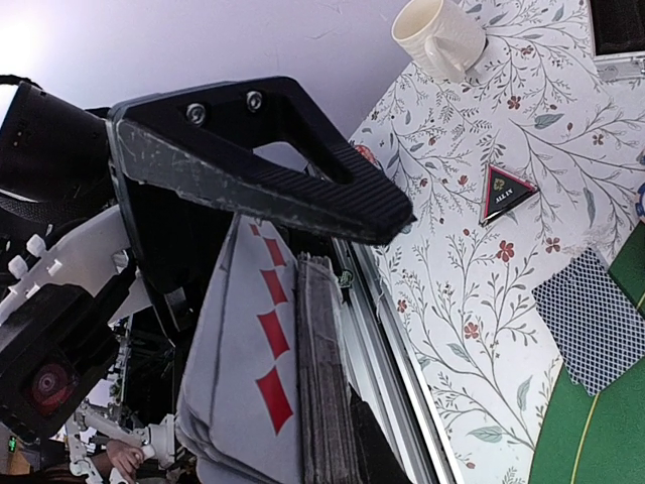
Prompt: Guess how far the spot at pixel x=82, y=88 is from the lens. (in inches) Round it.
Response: 18 inches

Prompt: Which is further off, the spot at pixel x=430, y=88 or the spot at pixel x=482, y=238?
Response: The spot at pixel x=430, y=88

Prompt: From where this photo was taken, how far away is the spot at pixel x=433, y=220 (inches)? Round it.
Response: 14 inches

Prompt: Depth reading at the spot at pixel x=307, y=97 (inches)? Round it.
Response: 4 inches

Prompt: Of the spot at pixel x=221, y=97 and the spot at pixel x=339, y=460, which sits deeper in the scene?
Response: The spot at pixel x=221, y=97

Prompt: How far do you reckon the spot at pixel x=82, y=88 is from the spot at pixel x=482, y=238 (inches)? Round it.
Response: 25 inches

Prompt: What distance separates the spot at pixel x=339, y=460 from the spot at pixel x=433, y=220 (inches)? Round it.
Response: 13 inches

